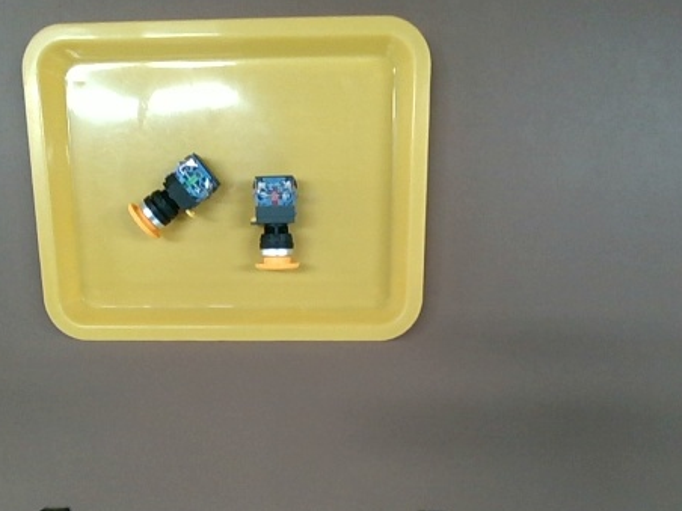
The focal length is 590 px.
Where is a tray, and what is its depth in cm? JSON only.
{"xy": [89, 305], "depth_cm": 54.5}
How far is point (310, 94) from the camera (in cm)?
49.7
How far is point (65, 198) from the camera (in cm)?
51.8
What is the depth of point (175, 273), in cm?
53.6
